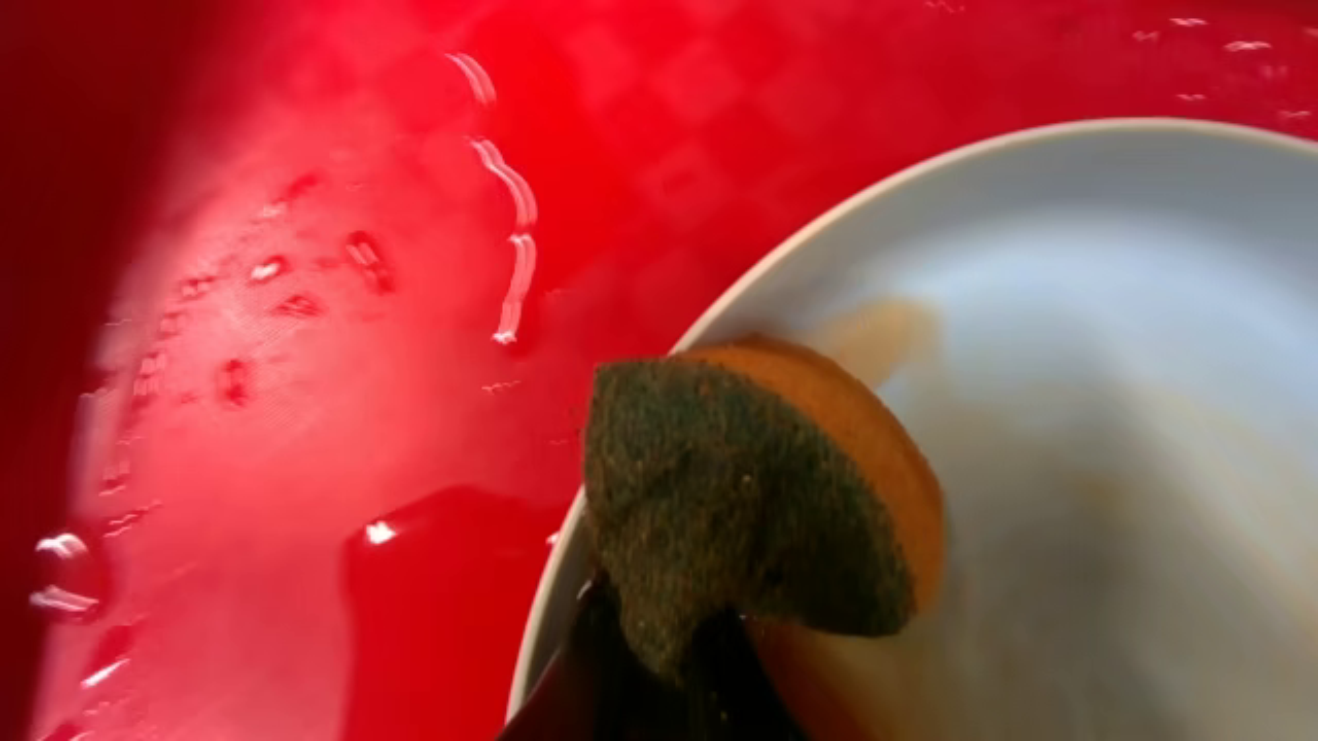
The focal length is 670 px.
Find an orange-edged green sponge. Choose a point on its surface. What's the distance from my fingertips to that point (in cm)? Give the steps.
Where the fingertips would meet: at (653, 609), depth: about 9.5 cm
Orange-edged green sponge: at (767, 503), depth: about 8.4 cm
Ahead = object depth - fingertip depth = 8.4 - 9.5 = -1.1 cm
Right of the fingertips: about 1.4 cm
Down from the fingertips: about -1.7 cm
Total distance = sqrt(ahead^2 + right^2 + down^2) = sqrt((-1.1)^2 + 1.4^2 + (-1.7)^2) = 2.5 cm
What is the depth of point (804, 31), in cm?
11.5
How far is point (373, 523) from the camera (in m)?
0.101
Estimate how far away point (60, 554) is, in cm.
9.6
